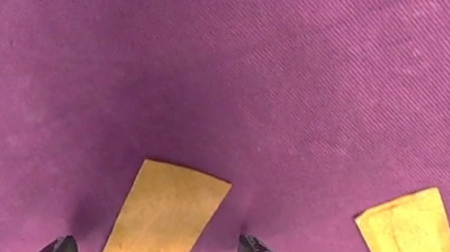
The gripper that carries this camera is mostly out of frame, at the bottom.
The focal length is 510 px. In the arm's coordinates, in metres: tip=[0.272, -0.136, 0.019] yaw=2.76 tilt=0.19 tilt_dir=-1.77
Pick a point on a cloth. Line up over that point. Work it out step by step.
Cloth: at (339, 26)
Where the gripper would land: (159, 230)
Error right in the image ≈ 0.040 m
Error up in the image ≈ 0.066 m
Image right, in the arm's axes = (cos(yaw), sin(yaw)) = (cos(2.76), sin(2.76)) = (-0.928, 0.372)
Image up, in the arm's axes = (-sin(yaw), cos(yaw)) = (-0.372, -0.928)
Move = error right × image right + error up × image up = 0.040 × (-0.928, 0.372) + 0.066 × (-0.372, -0.928) = (-0.062, -0.046) m
Target = tip + move = (0.272, -0.136) + (-0.062, -0.046) = (0.210, -0.182) m
Distance to move = √((-0.062)² + (-0.046)²) = 0.077 m
Already lined up (within 0.02 m)? 0.077 ≥ 0.02, so no
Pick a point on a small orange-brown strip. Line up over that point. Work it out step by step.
Small orange-brown strip: at (173, 200)
Where the gripper would land: (159, 230)
Error right in the image ≈ 0.004 m
Error up in the image ≈ 0.012 m
Image right, in the arm's axes = (cos(yaw), sin(yaw)) = (cos(2.76), sin(2.76)) = (-0.928, 0.372)
Image up, in the arm's axes = (-sin(yaw), cos(yaw)) = (-0.372, -0.928)
Move = error right × image right + error up × image up = 0.004 × (-0.928, 0.372) + 0.012 × (-0.372, -0.928) = (-0.008, -0.010) m
Target = tip + move = (0.272, -0.136) + (-0.008, -0.010) = (0.264, -0.146) m
Distance to move = √((-0.008)² + (-0.010)²) = 0.013 m
Already lined up (within 0.02 m)? 0.013 < 0.02, so yes
